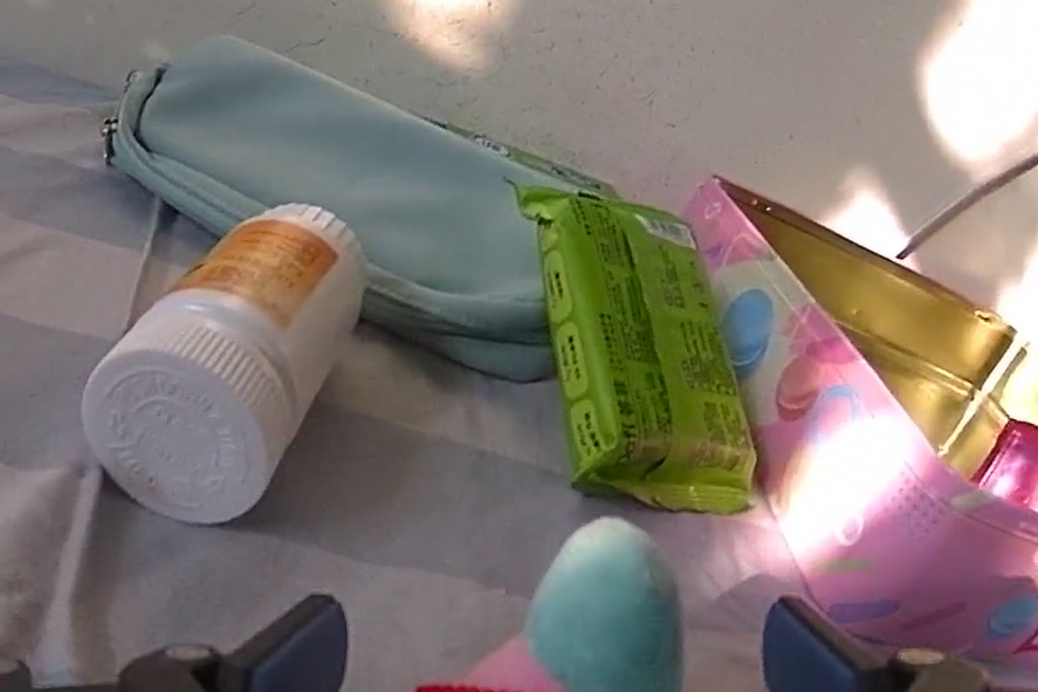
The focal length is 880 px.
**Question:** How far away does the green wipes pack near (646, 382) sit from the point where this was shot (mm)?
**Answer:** about 293 millimetres

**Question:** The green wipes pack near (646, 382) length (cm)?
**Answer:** about 12.0 centimetres

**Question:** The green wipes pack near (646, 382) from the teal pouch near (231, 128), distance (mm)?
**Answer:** about 202 millimetres

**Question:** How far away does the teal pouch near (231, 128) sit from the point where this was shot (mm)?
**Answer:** about 334 millimetres

